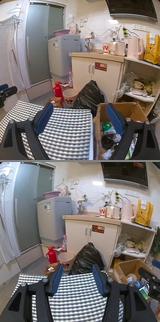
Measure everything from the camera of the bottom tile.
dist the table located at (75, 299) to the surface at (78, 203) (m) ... 1.217
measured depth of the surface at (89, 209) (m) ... 1.202
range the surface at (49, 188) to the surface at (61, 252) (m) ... 1.362
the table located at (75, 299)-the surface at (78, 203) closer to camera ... table located at (75, 299)
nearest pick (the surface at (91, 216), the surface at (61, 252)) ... surface at (91, 216)
